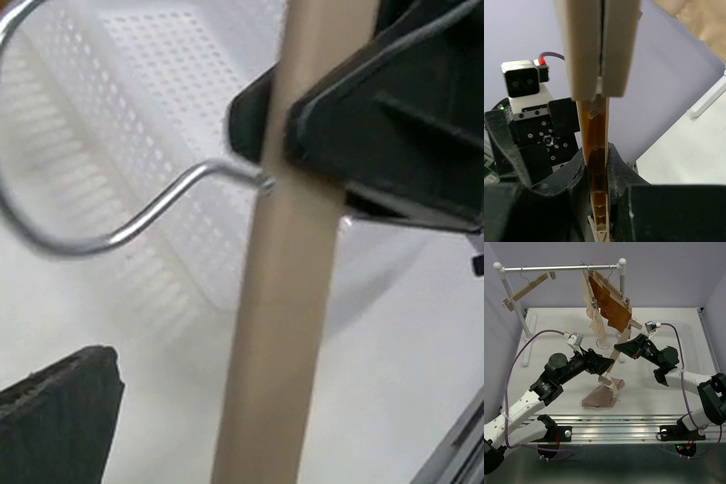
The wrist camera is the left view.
**Question:** How far back from the lens is the white slotted basket seen at 172,53? Use m.
**Answer:** 0.638

**Question:** Tell me the distance between the camera and the surface at 359,65. Use m.
**Answer:** 0.174

**Question:** Report the point-to-point distance between the white slotted basket seen at 172,53 and the surface at 472,44. Use m.
**Answer:** 0.457

**Question:** is the camera less than 0.8 metres away from the surface at 340,357
**Answer:** Yes.

